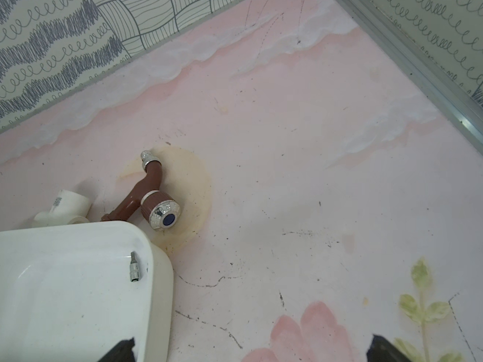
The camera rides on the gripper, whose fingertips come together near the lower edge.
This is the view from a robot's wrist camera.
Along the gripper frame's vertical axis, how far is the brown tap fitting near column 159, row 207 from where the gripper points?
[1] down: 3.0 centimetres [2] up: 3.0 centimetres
[1]

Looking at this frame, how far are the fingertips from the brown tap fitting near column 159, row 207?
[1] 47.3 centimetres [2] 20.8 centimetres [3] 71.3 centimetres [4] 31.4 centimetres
[2]

